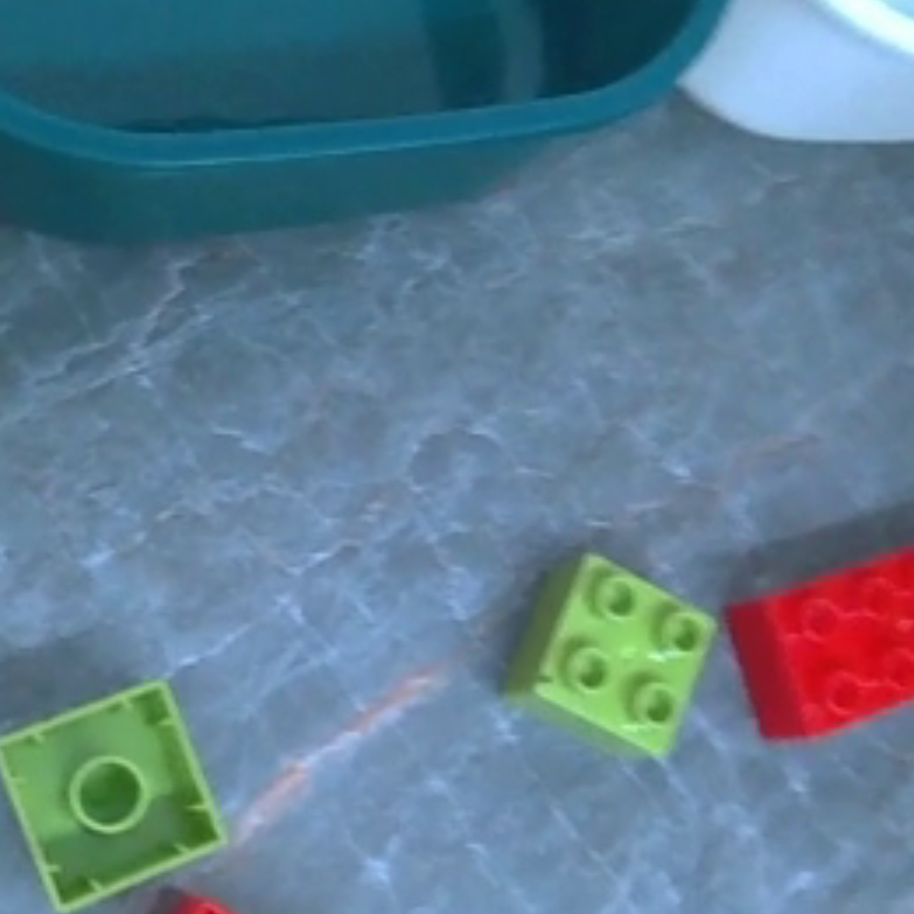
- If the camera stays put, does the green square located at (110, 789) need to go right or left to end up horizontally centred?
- right
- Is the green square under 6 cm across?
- yes
